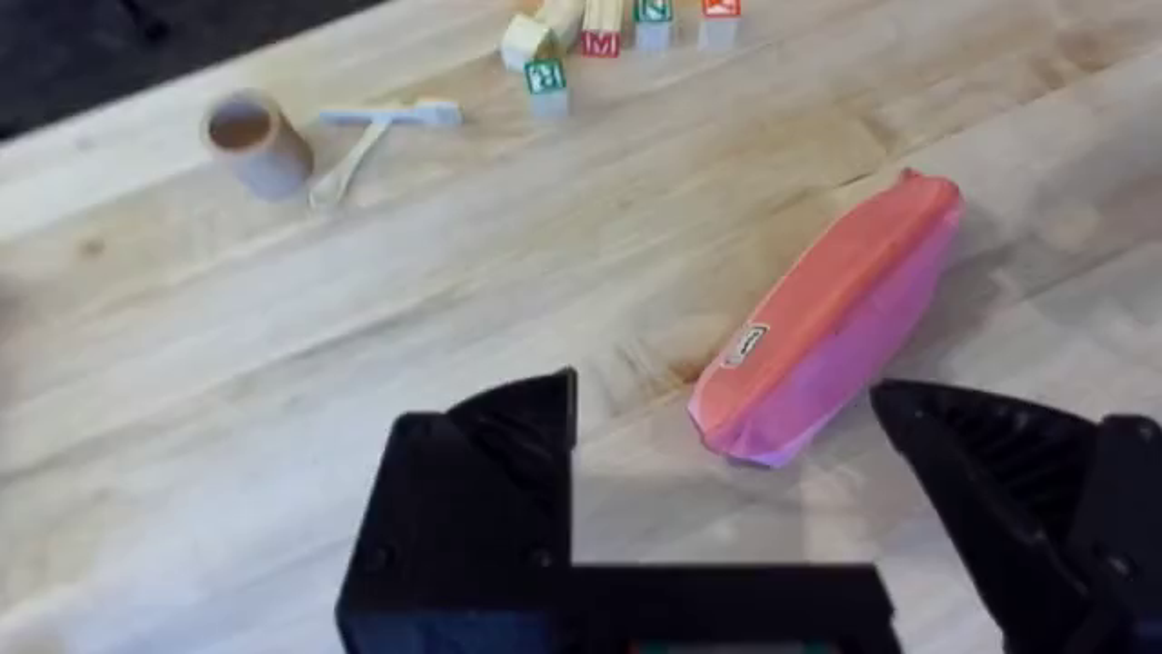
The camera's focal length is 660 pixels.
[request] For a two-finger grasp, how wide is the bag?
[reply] 81 mm
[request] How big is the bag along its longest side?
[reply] 224 mm
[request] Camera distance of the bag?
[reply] 390 mm
